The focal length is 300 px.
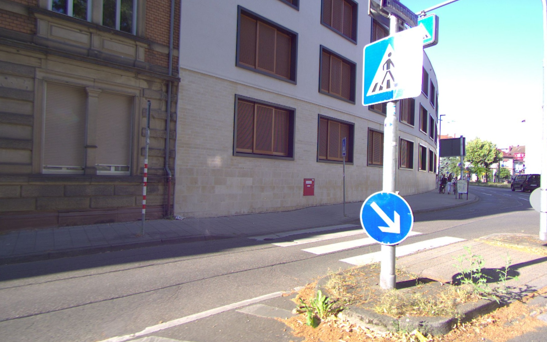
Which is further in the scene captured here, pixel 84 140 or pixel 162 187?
pixel 162 187

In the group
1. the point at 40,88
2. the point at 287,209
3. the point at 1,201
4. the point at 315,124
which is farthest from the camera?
the point at 315,124

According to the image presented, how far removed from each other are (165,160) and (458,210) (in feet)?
39.3

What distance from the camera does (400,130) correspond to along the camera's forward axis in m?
20.4

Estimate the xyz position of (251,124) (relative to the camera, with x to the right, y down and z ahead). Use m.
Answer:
(-0.81, -1.67, 11.28)

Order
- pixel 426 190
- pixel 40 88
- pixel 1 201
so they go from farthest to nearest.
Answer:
pixel 426 190
pixel 40 88
pixel 1 201

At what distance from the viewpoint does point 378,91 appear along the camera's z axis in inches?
145

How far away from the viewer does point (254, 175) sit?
1118 cm

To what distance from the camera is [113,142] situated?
27.4 feet

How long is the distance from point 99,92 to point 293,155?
23.6ft

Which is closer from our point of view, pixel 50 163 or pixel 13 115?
pixel 13 115

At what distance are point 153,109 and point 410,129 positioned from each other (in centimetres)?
1884

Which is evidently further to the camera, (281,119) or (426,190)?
(426,190)

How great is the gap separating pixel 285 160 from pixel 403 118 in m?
12.8

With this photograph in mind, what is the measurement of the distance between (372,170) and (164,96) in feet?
40.4

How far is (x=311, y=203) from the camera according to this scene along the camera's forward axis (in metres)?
13.4

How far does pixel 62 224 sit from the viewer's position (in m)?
7.36

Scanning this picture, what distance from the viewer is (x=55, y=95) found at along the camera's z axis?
24.7ft

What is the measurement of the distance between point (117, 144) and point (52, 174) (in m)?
1.70

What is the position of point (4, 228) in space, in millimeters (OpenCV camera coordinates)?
(-6016, 1223, 6747)

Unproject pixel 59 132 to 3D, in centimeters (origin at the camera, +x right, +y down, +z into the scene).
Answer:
(-539, -95, 761)

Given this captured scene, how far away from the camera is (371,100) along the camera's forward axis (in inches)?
149

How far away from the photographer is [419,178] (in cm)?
2446
